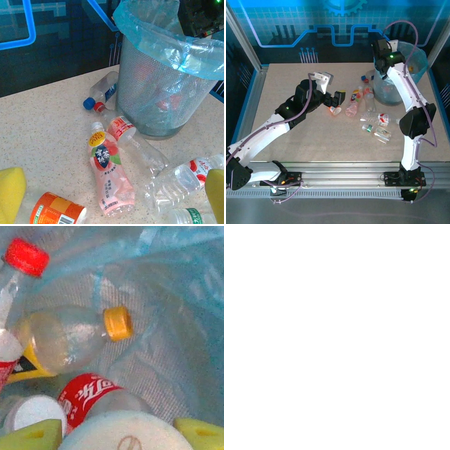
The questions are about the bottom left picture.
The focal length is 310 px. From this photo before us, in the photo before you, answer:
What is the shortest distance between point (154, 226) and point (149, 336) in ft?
0.324

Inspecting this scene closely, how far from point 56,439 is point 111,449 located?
25mm

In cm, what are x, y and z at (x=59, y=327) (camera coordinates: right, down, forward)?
(-4.7, -1.0, 27.7)

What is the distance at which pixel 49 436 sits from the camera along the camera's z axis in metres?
0.080

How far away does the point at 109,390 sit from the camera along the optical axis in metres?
0.260

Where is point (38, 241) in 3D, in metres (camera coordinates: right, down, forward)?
(-0.055, -0.073, 0.225)

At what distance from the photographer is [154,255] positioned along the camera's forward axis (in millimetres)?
214

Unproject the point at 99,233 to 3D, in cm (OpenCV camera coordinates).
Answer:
(-0.9, -7.6, 21.8)

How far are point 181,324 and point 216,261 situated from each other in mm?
58

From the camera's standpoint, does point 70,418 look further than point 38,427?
Yes

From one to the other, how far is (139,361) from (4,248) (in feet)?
0.486

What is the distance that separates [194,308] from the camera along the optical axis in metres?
0.221

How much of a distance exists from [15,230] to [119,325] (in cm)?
11.2

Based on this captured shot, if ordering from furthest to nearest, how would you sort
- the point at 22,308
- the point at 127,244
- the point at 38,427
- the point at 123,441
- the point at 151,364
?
1. the point at 151,364
2. the point at 22,308
3. the point at 127,244
4. the point at 38,427
5. the point at 123,441

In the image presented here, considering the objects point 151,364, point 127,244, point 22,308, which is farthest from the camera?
point 151,364

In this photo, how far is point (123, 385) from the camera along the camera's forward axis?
29.7cm

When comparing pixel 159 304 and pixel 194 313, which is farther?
pixel 159 304

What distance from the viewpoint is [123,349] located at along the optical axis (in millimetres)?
294

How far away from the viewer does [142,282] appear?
0.243m

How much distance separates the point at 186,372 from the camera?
240 mm

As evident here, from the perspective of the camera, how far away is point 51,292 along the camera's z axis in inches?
10.53

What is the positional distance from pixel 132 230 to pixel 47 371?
0.145 m

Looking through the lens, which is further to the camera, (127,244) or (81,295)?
(81,295)
